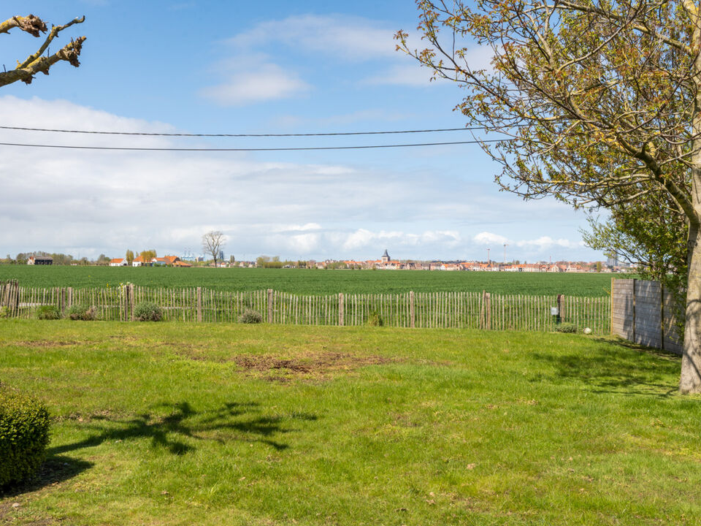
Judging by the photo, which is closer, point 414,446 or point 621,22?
point 414,446

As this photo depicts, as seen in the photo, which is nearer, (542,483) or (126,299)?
(542,483)

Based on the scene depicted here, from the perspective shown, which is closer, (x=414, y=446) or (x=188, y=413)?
(x=414, y=446)

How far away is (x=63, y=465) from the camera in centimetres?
653

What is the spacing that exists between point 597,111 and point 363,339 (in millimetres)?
11190

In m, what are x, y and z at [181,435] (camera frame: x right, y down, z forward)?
(-2.41, 2.45, 7.67)

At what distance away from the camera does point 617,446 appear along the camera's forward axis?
7.62 meters

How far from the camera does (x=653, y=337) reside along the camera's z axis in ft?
58.3

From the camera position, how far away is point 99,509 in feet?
17.5

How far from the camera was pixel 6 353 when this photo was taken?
1381 centimetres

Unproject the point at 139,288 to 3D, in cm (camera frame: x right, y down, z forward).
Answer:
(-1078, 129, 2753)

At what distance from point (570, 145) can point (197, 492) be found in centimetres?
847

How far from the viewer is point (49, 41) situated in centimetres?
607

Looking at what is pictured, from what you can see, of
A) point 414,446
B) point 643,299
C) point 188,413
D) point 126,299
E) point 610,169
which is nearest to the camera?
point 414,446

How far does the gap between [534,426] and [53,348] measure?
12.8 meters

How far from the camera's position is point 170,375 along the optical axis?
1174 centimetres

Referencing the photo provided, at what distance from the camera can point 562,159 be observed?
1182 cm

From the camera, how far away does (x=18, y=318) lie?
23412 millimetres

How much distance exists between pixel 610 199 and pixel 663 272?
156 inches

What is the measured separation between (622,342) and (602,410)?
10.6m

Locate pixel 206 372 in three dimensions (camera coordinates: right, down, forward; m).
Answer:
(-3.22, 2.45, 12.04)

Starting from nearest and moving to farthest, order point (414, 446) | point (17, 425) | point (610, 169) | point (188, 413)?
point (17, 425) → point (414, 446) → point (188, 413) → point (610, 169)

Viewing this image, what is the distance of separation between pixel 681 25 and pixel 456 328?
13984mm
